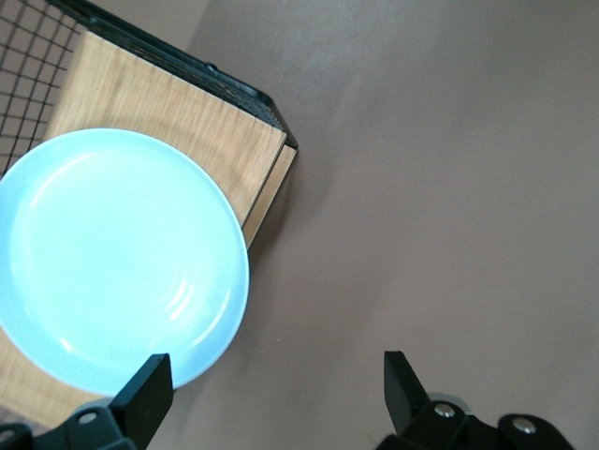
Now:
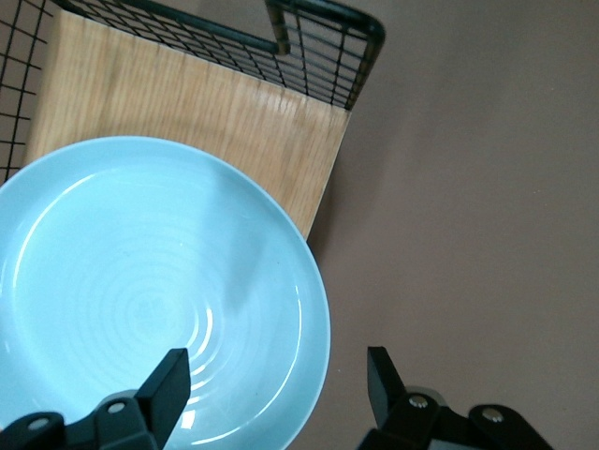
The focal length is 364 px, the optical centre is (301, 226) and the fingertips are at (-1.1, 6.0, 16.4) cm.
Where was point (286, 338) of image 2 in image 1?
[220, 291]
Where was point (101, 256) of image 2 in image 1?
[93, 212]
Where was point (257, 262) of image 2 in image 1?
[205, 231]
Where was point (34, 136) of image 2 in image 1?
[54, 118]
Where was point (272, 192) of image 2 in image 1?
[223, 183]
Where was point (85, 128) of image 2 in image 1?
[92, 118]
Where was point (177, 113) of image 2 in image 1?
[161, 117]
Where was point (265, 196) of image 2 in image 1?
[213, 185]
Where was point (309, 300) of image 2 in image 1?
[235, 262]
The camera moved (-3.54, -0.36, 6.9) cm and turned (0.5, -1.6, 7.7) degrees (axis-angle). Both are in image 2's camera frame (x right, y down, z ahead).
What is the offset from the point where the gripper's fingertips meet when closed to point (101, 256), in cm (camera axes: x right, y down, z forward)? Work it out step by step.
Same point in image 1: (93, 212)
Lens distortion: small
Without the rotation = (93, 212) rotated by (-0.5, 1.6, -7.7) degrees = (106, 242)
Disparity in y = 242 - 256 = -14 px
Pixels from centre = 242 - 226 = 16 px
Depth = (focal length * move down - pixels from centre * move ahead) / disparity = (364 * (-0.36) - 16 * 6.9) / (-14) = (-131.04 - 110.4) / (-14) = -241.44 / (-14) = 17.2 cm
Right of the camera ~ -9.6 cm
Down from the camera ~ 1.4 cm
From the fingertips = (right, down, depth) - fingertips = (-9.6, 1.4, 17.2) - (-1.1, 6.0, 16.4) = (-8.5, -4.6, 0.8) cm
If I closed now, would that point be between the fingertips? no
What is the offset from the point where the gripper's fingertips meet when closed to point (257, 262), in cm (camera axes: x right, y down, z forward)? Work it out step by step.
Same point in image 1: (205, 231)
Lens distortion: small
Without the rotation = (205, 231) rotated by (-0.5, 1.6, -7.7) degrees = (217, 246)
Disparity in x = 217 - 257 = -40 px
Pixels from centre = 217 - 301 = -84 px
Depth = (focal length * move right - pixels from centre * move ahead) / disparity = (364 * (-3.54) - (-84) * 6.9) / (-40) = (-1288.56 - (-579.6)) / (-40) = -708.96 / (-40) = 17.7 cm
Right of the camera = (x - centre x) * depth / focal length = (257 - 301) * 17.7 / 364 = -2.1 cm
Down from the camera = (y - centre y) * depth / focal length = (262 - 226) * 17.7 / 364 = 1.8 cm
From the fingertips = (right, down, depth) - fingertips = (-2.1, 1.8, 17.7) - (-1.1, 6.0, 16.4) = (-1.0, -4.2, 1.3) cm
If I closed now, would that point be between the fingertips? no
